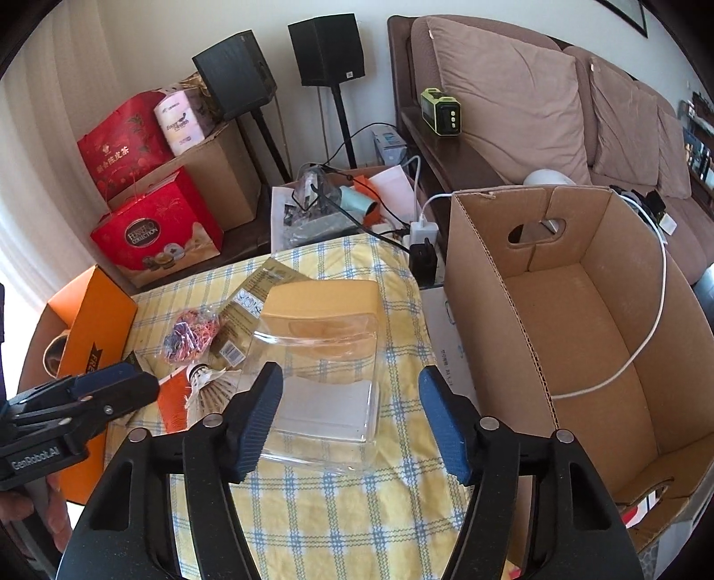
Prompt: In terms of distance from the camera, does the surface at x=153, y=99 exceed the surface at x=500, y=118? Answer yes or no.
Response: no

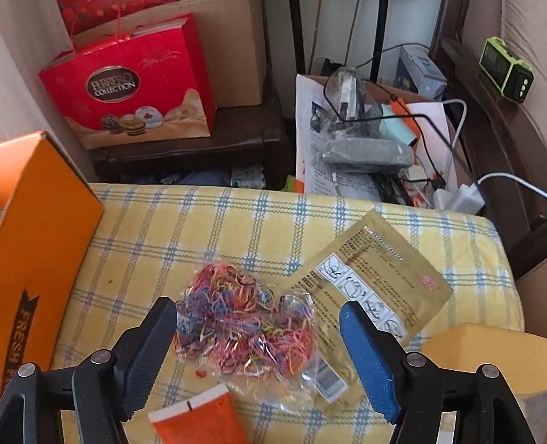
Prompt: In terms of distance from the camera, does the surface at x=160, y=385 exceed the surface at x=110, y=276? Answer yes or no.
Response: no

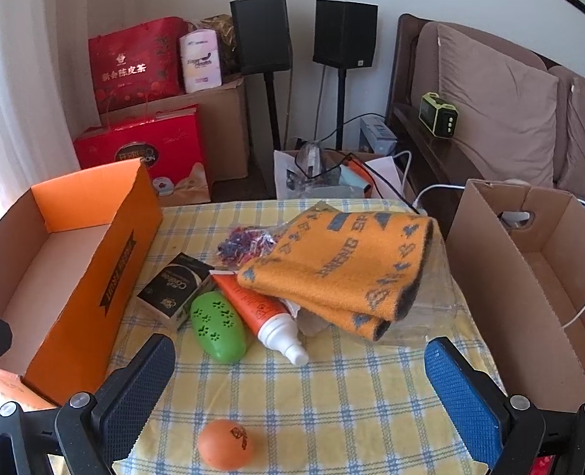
Prompt: In terms of distance from the camera, does the surface at x=261, y=398 exceed the surface at x=185, y=470? Answer yes or no.
Response: yes

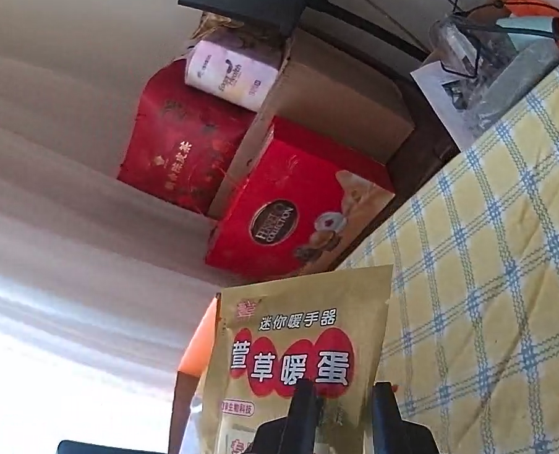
Prompt: In terms of distance from the camera, does the surface at x=525, y=68 exceed the surface at x=127, y=159? Answer yes or no.
Response: no

